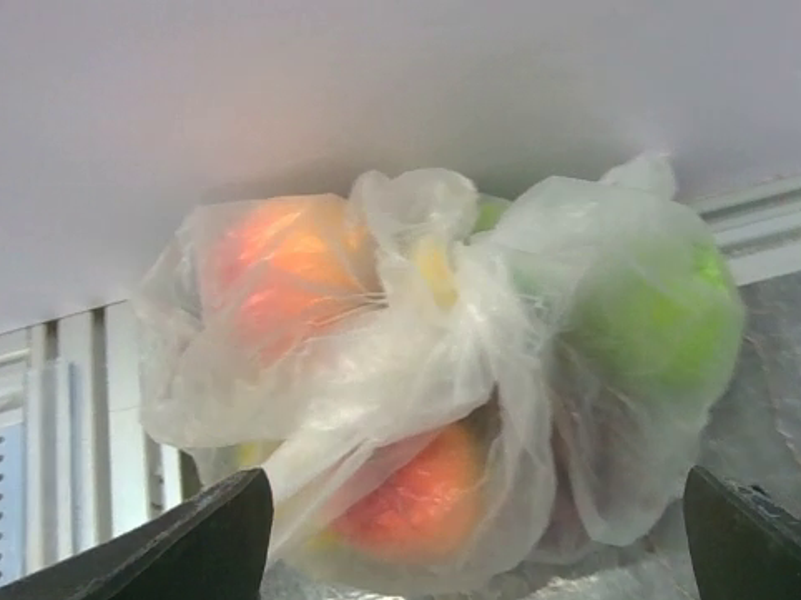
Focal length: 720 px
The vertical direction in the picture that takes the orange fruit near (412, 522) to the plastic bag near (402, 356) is up.
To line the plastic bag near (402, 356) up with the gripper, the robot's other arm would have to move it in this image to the right.
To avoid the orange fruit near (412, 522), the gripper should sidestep right.
